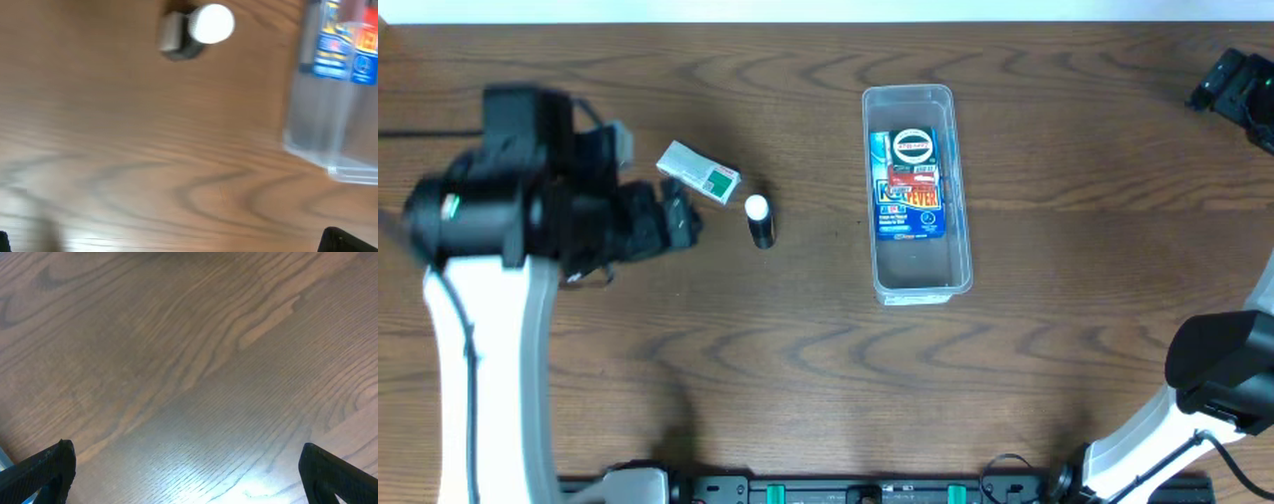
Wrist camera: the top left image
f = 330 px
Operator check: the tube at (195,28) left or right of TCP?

Easy: right.

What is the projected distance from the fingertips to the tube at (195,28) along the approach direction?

208 mm from the fingertips.

